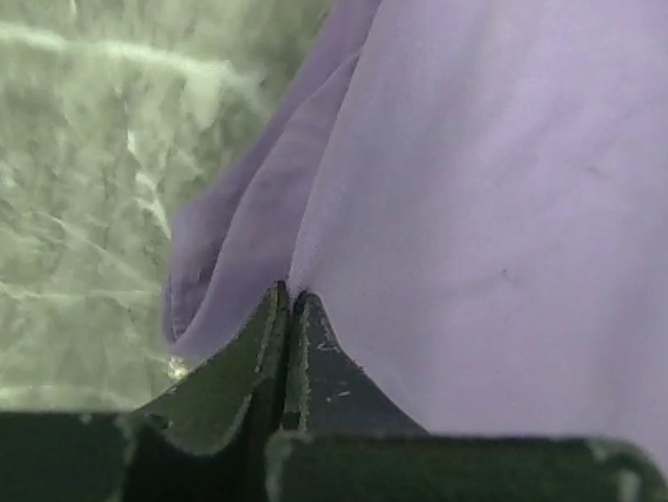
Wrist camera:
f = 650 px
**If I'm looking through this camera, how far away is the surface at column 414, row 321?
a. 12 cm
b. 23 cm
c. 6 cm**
b

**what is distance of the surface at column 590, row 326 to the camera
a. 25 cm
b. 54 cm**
a

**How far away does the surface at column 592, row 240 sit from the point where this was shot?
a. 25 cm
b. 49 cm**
a

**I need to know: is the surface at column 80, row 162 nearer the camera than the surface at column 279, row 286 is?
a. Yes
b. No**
b

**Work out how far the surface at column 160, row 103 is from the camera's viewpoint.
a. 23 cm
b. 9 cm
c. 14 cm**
a

